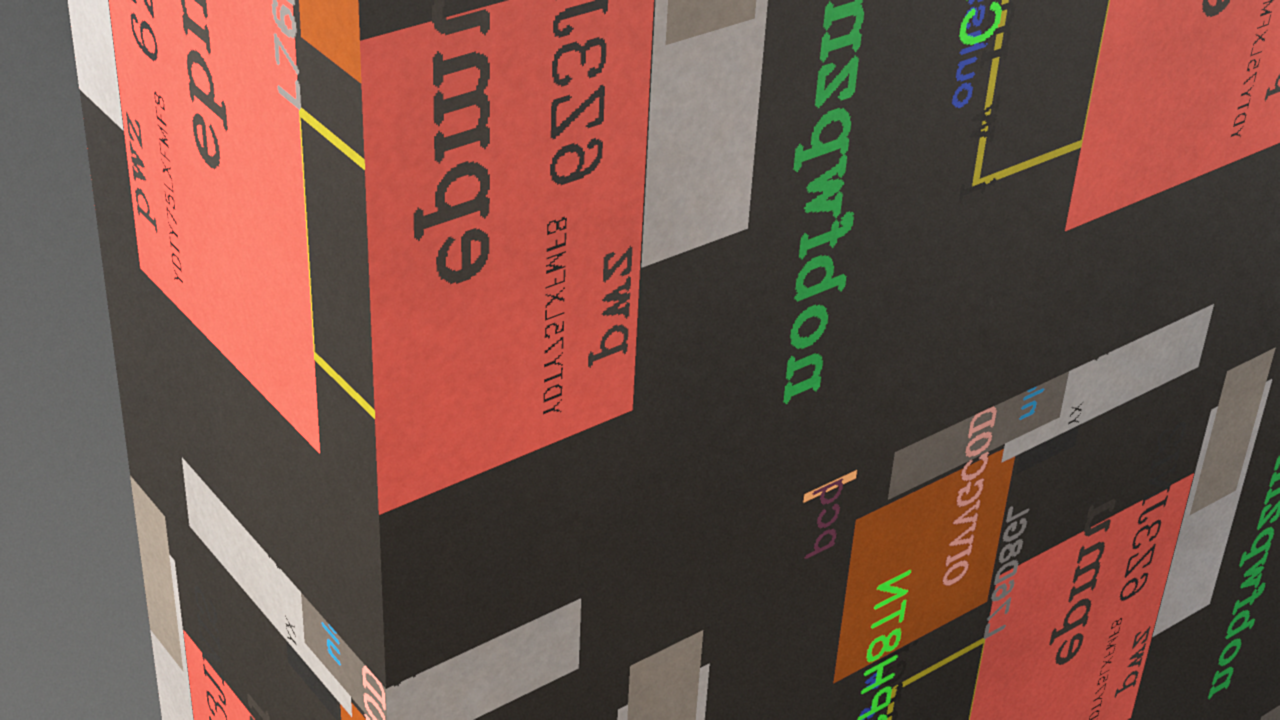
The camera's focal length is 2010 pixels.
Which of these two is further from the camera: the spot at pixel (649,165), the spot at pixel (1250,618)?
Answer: I think the spot at pixel (1250,618).
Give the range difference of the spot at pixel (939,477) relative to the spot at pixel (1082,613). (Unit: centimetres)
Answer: Approximately -3.6 centimeters.
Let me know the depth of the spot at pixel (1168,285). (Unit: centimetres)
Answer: 22.0 centimeters, roughly.
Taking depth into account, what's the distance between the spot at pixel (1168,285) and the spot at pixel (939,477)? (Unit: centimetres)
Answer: I get 3.5 centimeters.
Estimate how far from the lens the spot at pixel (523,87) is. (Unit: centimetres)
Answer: Somewhere near 14.9 centimeters.
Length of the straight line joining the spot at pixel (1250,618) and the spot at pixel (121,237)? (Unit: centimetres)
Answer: Straight line: 16.7 centimeters.
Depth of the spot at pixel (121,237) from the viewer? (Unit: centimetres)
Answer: 19.1 centimeters.
